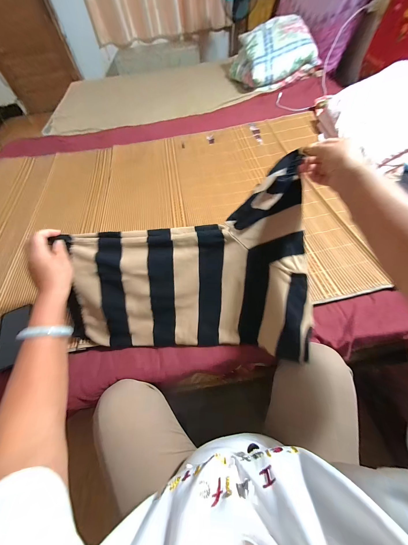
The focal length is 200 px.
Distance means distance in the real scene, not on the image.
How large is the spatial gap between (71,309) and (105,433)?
255 millimetres

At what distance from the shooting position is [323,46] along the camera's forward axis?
3.824ft

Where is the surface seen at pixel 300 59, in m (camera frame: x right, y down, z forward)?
(0.533, -1.169, 1.103)

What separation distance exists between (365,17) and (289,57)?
42.2 cm

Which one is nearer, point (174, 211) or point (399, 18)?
point (174, 211)

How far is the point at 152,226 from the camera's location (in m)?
0.704

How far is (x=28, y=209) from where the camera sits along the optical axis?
771mm

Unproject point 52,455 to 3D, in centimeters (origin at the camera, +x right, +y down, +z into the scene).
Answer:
(-20.4, 24.5, 26.8)

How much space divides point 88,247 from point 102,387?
308 mm

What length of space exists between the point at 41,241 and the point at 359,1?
181.0 cm

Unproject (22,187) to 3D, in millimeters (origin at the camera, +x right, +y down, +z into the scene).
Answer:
(-735, -343, 809)

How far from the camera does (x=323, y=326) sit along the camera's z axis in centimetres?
49.3

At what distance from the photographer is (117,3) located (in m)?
1.733

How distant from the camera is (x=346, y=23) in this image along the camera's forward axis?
103.8 cm

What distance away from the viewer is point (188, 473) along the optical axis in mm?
275

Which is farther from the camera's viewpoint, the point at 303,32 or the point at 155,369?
the point at 303,32

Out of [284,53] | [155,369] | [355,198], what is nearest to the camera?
[355,198]

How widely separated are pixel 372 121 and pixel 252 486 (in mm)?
1140

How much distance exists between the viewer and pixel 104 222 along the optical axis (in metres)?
0.704

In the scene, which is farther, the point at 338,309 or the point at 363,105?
the point at 363,105

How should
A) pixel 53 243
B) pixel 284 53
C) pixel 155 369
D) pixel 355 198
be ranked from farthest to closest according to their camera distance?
1. pixel 284 53
2. pixel 155 369
3. pixel 53 243
4. pixel 355 198

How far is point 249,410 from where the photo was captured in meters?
0.730

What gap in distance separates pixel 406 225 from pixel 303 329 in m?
0.260
